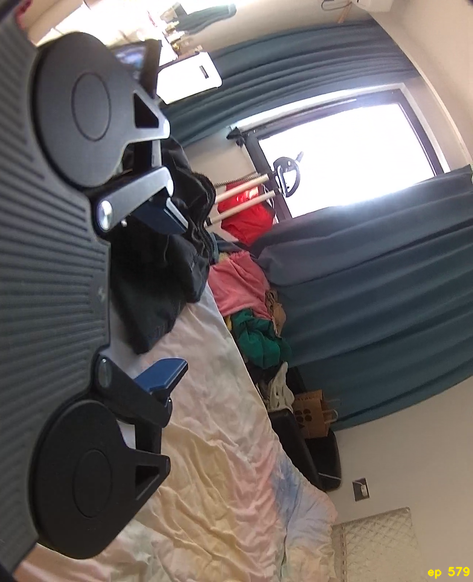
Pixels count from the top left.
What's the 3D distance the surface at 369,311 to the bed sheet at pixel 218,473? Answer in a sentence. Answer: The 3D distance between the surface at 369,311 and the bed sheet at pixel 218,473 comes to 4.8 feet.
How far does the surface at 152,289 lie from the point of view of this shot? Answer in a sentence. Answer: The surface at 152,289 appears at a camera distance of 1.5 feet.
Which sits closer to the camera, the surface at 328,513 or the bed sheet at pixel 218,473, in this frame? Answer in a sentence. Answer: The surface at 328,513 and the bed sheet at pixel 218,473 differ in depth, and the closer of them is the bed sheet at pixel 218,473.
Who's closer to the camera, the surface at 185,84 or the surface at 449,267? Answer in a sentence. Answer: Comparing the surface at 185,84 and the surface at 449,267, the smaller distance from the camera belongs to the surface at 185,84.
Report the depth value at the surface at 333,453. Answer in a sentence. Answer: The estimated depth of the surface at 333,453 from the camera is 4.9 feet.
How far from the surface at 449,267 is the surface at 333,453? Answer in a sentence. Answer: Taking depth into account, the surface at 333,453 and the surface at 449,267 are 4.9 feet apart.
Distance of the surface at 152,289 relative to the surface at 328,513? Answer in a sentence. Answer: Going straight from the surface at 328,513 to the surface at 152,289 covers 3.2 feet.
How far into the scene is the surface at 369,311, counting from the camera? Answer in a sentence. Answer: Seen from the camera, the surface at 369,311 lies at a depth of 5.4 feet.
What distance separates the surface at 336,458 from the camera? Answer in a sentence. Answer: The camera is separated from the surface at 336,458 by 4.7 feet.
